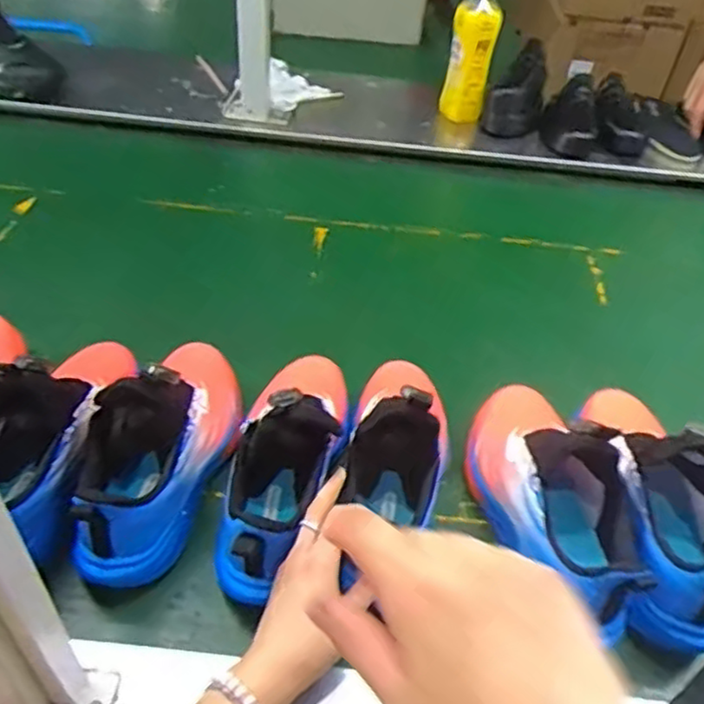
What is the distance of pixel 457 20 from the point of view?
1.089m

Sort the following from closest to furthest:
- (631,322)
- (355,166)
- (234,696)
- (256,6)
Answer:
(234,696) → (631,322) → (256,6) → (355,166)

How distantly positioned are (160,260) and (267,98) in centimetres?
31.6

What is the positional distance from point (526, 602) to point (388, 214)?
103.4 centimetres

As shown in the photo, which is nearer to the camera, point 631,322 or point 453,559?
point 453,559

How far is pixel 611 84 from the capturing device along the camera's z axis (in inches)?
44.98

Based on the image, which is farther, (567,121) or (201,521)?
(567,121)

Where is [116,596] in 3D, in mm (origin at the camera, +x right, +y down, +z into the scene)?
(-192, 199, 564)

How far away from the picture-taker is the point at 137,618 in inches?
22.25

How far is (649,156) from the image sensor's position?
1.150 metres

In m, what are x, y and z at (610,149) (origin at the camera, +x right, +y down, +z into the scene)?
(0.434, -0.340, 1.162)

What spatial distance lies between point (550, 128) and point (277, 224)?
50.6 centimetres

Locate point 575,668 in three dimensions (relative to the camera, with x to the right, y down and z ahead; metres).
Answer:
(0.069, 0.098, 0.215)

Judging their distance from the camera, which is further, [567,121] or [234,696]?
[567,121]

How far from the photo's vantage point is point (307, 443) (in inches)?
23.03

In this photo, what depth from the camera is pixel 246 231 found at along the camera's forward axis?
3.311 feet

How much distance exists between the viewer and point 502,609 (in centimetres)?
22.0

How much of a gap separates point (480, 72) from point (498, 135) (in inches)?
4.11

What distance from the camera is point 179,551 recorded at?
59.0cm

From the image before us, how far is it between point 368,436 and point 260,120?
29.45 inches

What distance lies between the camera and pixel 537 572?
241 millimetres

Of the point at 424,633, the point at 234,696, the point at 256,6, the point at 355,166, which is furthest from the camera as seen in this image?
the point at 355,166

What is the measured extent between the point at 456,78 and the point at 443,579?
1.051 metres
